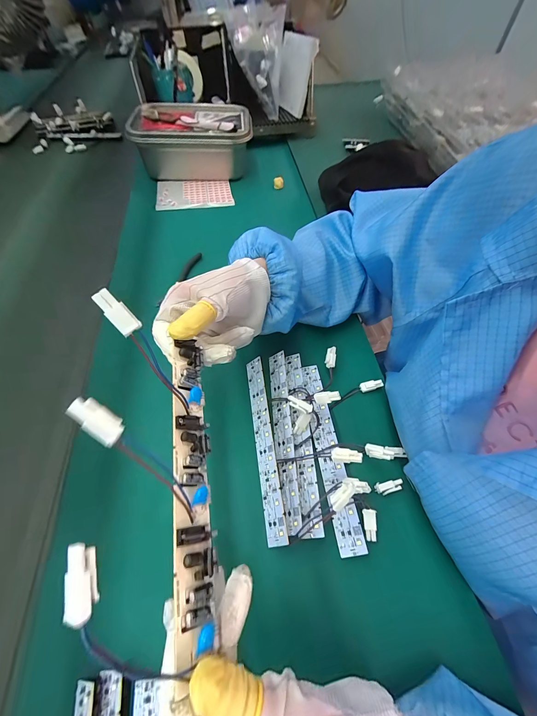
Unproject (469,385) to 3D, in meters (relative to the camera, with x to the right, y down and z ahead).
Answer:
(0.148, 0.020, 0.205)

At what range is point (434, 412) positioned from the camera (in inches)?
8.71

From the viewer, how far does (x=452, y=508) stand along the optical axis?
20.2cm

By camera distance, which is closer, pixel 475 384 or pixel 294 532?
pixel 475 384

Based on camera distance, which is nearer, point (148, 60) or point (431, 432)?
point (431, 432)

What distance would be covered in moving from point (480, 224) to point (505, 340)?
0.109 metres

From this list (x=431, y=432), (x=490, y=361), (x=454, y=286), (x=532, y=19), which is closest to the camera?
(x=490, y=361)

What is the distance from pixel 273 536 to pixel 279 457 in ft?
0.225

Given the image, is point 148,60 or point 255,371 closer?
point 255,371

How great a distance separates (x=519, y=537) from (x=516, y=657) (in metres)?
0.174

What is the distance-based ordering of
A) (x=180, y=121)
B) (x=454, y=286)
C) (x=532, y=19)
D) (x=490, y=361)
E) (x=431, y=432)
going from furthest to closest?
(x=532, y=19) > (x=180, y=121) > (x=454, y=286) > (x=431, y=432) > (x=490, y=361)

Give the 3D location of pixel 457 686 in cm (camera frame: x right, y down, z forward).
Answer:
(12.3, 21.4, 18.1)

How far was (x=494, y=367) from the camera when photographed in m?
0.194

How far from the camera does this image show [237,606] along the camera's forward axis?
5.97 inches

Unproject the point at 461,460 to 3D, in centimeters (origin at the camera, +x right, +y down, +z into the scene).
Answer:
(12.5, 6.7, 18.0)

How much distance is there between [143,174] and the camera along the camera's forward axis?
0.573 m

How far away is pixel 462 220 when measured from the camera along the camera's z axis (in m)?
0.249

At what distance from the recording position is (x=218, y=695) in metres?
0.120

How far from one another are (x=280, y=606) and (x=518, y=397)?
26.2 cm

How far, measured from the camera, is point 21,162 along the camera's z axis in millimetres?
636

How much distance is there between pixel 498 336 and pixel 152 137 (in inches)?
25.03

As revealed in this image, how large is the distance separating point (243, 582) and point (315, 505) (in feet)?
0.374

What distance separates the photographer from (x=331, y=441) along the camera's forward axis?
11.60 inches
